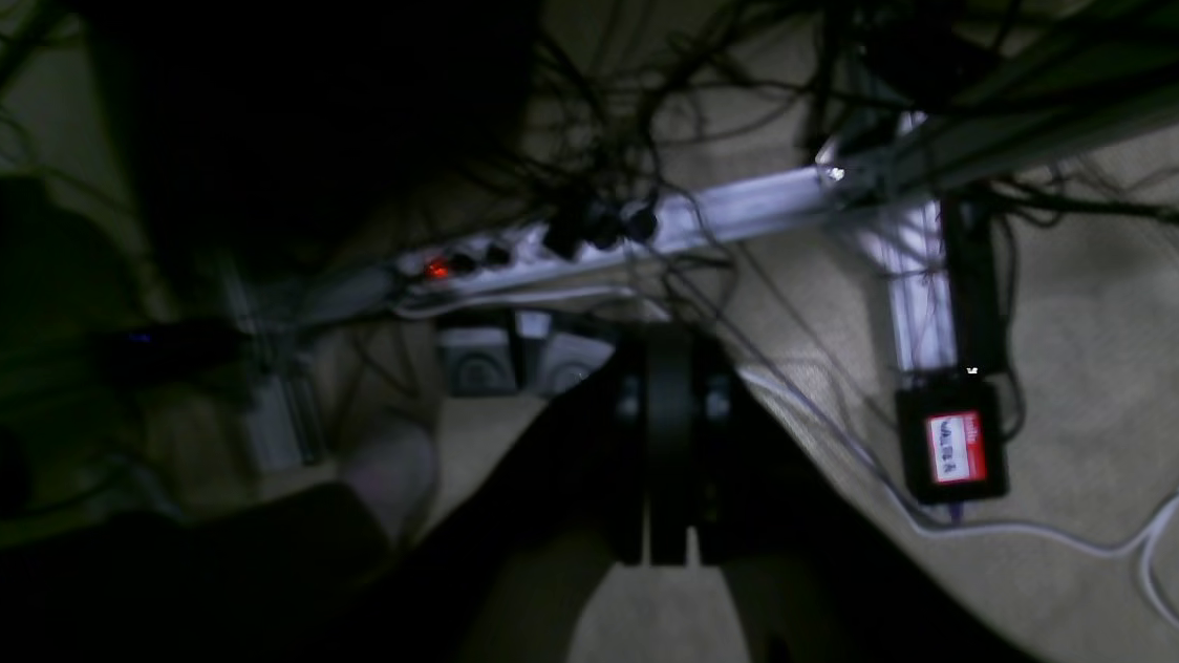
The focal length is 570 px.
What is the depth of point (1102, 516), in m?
0.755
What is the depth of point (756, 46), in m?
0.650
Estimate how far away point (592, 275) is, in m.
0.704
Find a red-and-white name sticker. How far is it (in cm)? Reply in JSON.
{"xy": [955, 428], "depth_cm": 63.2}
